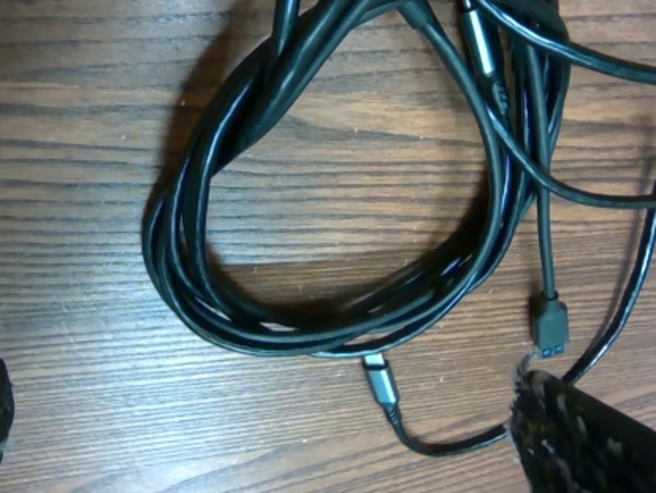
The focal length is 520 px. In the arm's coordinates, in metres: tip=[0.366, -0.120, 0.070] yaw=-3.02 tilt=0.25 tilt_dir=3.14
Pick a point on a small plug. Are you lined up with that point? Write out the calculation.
Small plug: at (550, 332)
Spot straight below the gripper: (213, 228)
Gap right in the image: about 0.148 m
Gap up in the image: about -0.078 m
Image right, in the arm's axes = (cos(yaw), sin(yaw)) = (cos(-3.02), sin(-3.02)) = (-0.993, -0.121)
Image up, in the arm's axes = (-sin(yaw), cos(yaw)) = (0.121, -0.993)
Move = gap right * image right + gap up * image up = 0.148 * (-0.993, -0.121) + (-0.078) * (0.121, -0.993) = (-0.156, 0.060) m
Target = tip + move = (0.366, -0.120) + (-0.156, 0.060) = (0.210, -0.060) m
Distance to move = sqrt((-0.156)^2 + 0.060^2) = 0.167 m
Lined up (within 0.02 m)? 0.167 >= 0.02, so no
